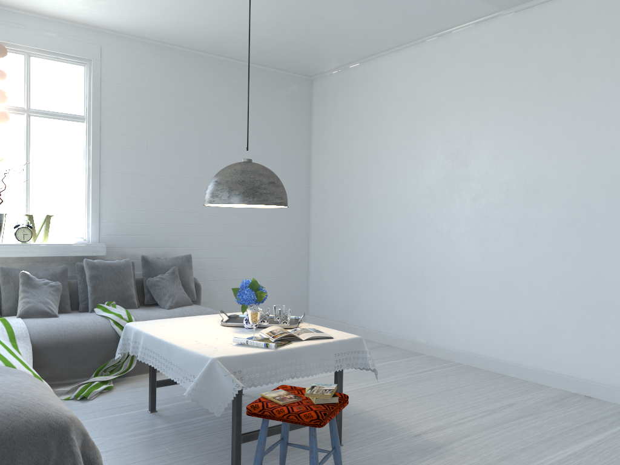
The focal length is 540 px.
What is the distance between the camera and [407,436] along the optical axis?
3.75m

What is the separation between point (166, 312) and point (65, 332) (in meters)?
1.07

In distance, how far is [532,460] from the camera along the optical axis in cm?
340

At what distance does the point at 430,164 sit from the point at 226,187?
3365 millimetres

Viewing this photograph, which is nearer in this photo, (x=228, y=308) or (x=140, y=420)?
(x=140, y=420)

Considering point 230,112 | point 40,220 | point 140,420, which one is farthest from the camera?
point 230,112

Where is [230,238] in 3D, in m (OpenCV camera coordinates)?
(-1.07, -0.05, 7.28)

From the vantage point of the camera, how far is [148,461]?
3.28m

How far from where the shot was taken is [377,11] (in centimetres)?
550

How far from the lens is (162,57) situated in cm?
662

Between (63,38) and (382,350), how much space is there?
505cm

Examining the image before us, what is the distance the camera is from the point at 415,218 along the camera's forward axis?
639cm

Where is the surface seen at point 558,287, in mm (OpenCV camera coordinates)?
(2313, 425, 4997)

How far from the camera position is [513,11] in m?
5.34

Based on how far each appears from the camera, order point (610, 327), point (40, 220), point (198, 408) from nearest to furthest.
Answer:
point (198, 408)
point (610, 327)
point (40, 220)

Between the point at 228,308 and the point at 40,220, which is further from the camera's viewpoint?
the point at 228,308

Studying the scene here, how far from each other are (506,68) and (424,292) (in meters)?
2.57

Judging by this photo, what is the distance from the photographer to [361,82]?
281 inches

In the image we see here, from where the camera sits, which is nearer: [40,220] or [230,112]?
[40,220]

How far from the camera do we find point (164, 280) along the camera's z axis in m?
6.05

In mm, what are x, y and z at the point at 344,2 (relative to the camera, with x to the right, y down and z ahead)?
(345, -2370, 5313)

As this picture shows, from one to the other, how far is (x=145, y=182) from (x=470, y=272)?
3957 millimetres

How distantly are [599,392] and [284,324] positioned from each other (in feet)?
9.57
